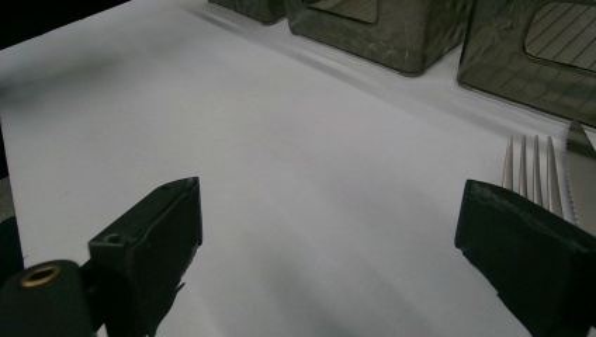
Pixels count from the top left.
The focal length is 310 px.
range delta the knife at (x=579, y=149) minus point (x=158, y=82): -138 mm.
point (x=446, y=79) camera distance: 208 mm.
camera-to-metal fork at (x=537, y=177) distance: 145 mm.
